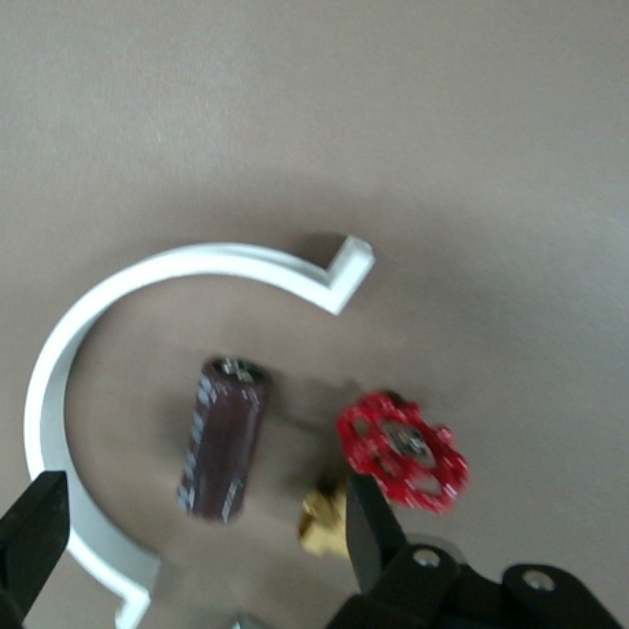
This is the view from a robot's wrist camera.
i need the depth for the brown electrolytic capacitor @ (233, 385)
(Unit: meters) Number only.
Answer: 0.208
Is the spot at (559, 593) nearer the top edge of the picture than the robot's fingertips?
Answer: Nope
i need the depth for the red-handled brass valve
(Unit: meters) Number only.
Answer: 0.191
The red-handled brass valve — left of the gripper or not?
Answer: Nope
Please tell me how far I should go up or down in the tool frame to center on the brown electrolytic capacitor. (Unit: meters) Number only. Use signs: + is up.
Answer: +0.027
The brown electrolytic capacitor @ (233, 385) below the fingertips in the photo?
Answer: Nope
